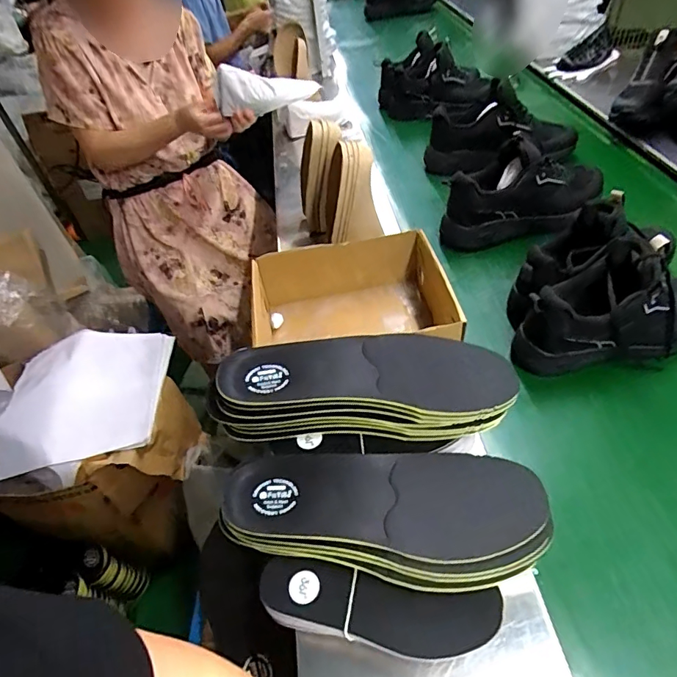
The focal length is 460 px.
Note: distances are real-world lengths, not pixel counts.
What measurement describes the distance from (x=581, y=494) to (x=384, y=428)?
24.1 centimetres

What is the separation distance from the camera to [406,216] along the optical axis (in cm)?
103.5

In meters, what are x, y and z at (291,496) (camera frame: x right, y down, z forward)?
(-0.044, 0.149, 0.435)

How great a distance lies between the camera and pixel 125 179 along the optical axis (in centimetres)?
112.2

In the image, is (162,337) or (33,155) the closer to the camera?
(162,337)

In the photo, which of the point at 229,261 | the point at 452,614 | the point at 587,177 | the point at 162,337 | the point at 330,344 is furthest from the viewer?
the point at 229,261

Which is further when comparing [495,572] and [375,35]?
[375,35]

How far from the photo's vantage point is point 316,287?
2.478ft

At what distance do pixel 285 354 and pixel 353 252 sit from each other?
0.970 feet

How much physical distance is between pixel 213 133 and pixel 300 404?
2.571ft

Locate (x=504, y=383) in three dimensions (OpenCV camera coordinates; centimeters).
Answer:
(18.8, 5.1, 52.2)

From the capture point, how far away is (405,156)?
45.01 inches

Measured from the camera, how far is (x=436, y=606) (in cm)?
39.5

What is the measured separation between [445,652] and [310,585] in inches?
4.96

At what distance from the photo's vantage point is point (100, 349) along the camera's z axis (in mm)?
1058

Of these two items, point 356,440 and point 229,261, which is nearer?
point 356,440

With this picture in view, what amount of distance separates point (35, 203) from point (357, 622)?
1700 millimetres

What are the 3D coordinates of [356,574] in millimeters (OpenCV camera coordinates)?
(16, 213, 417)

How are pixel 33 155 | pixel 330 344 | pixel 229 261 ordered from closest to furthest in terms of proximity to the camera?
pixel 330 344 → pixel 229 261 → pixel 33 155

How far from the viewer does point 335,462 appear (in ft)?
1.468

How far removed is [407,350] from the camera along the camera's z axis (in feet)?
1.690

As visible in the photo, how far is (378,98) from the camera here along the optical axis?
1347mm

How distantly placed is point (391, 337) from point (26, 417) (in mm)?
862
